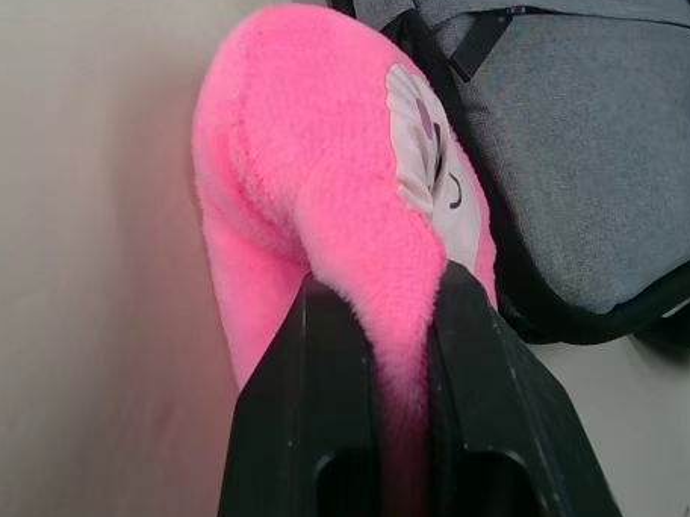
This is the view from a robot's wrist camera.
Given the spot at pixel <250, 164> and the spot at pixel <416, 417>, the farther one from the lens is the spot at pixel <250, 164>.
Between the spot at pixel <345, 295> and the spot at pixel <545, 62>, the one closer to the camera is the spot at pixel <345, 295>.
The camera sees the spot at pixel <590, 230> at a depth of seventeen centimetres.
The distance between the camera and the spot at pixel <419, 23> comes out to sixteen centimetres.
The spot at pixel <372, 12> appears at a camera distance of seventeen centimetres.
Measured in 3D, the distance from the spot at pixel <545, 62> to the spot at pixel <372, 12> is six centimetres.
